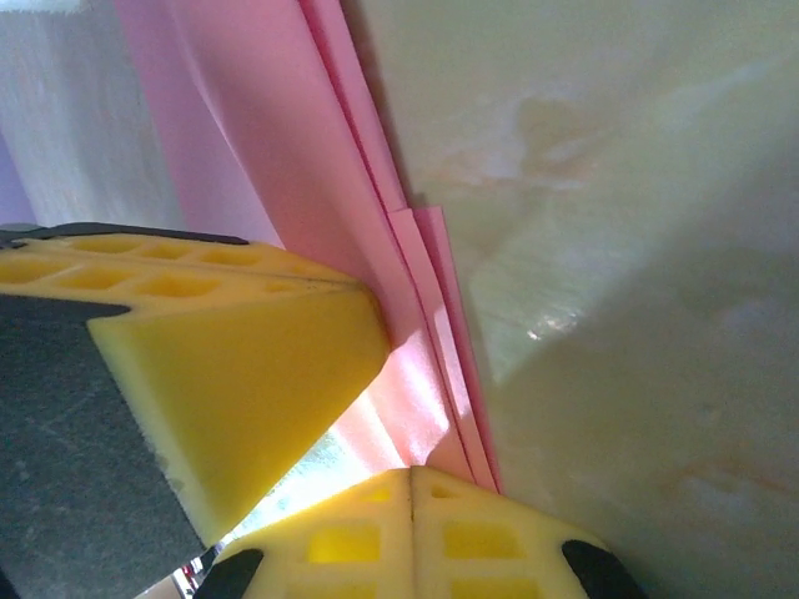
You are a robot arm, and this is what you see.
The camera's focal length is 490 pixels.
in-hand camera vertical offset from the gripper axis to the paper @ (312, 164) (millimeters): up 58
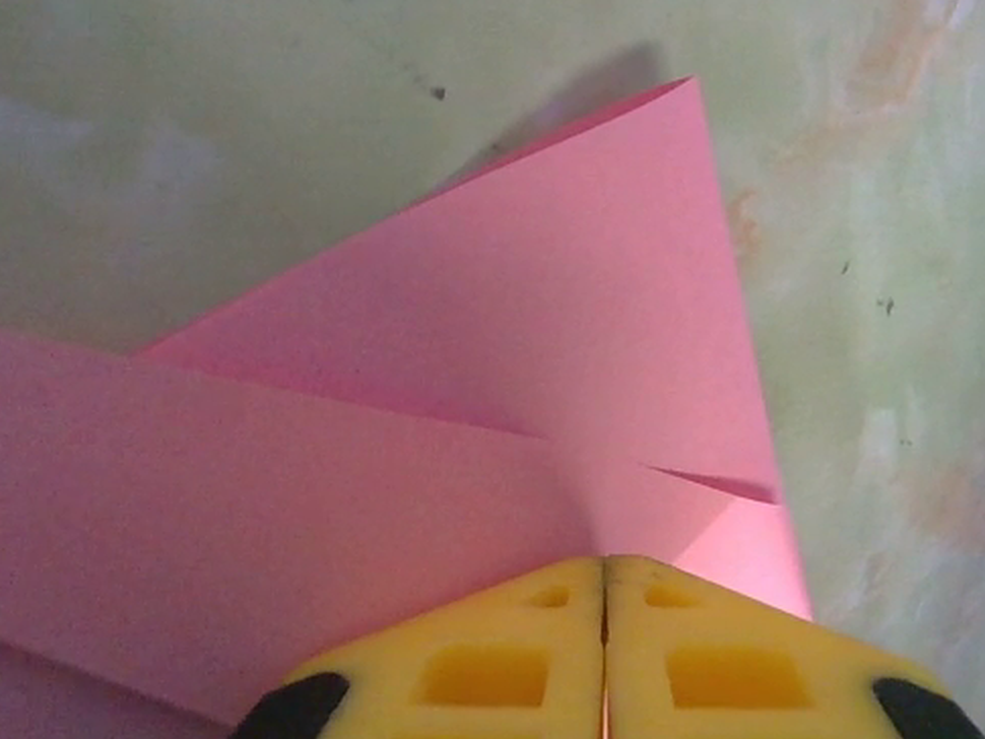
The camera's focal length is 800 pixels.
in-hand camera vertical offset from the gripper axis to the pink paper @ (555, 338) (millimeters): up 28
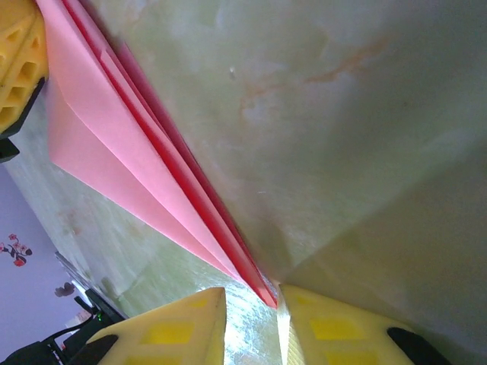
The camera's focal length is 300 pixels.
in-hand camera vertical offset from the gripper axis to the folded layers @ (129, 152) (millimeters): up 36
